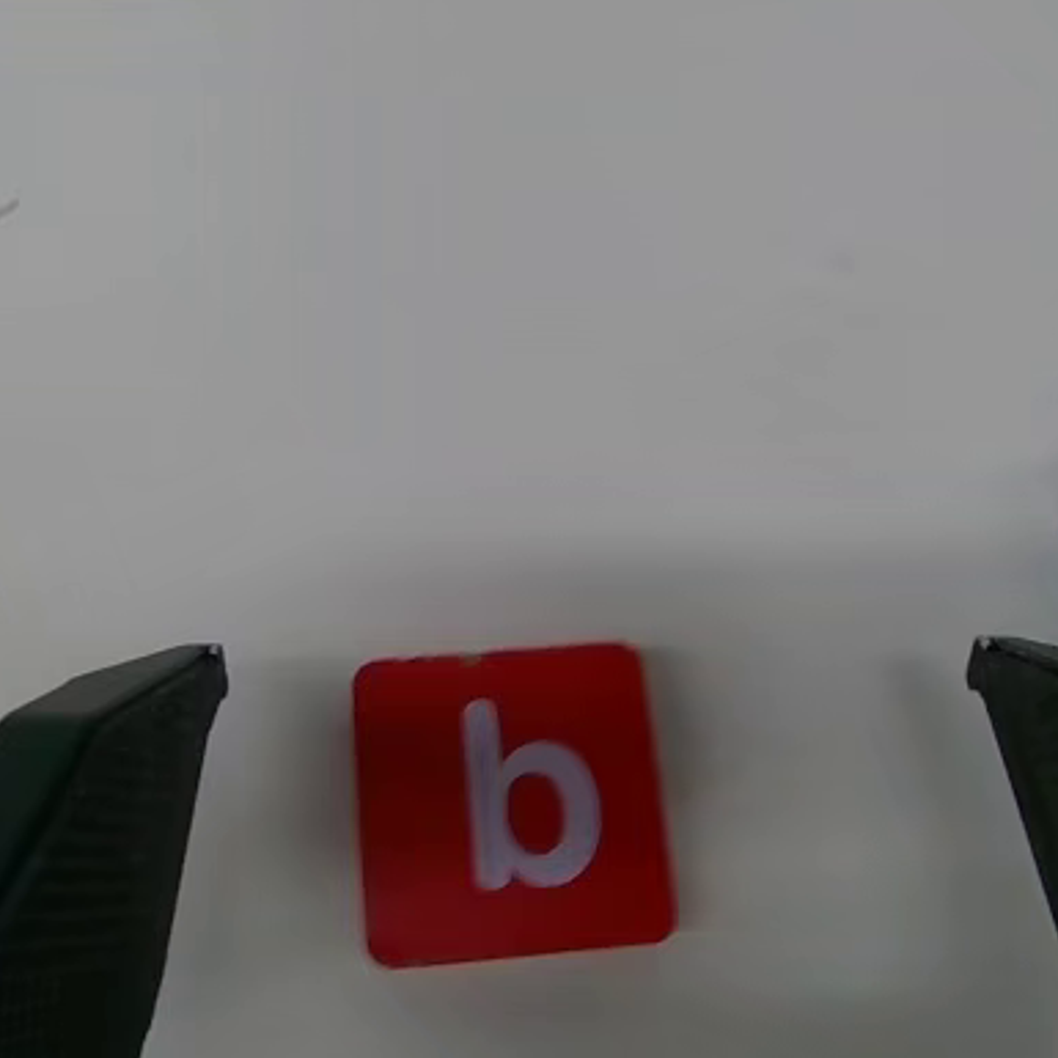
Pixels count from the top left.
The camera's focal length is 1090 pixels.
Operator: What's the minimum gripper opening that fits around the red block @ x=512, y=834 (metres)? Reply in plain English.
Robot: From the image, the width of the red block @ x=512, y=834 is estimated at 0.031 m.
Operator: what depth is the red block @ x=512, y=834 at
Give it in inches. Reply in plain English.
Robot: Looking through the camera, the red block @ x=512, y=834 is about 4.3 in away.
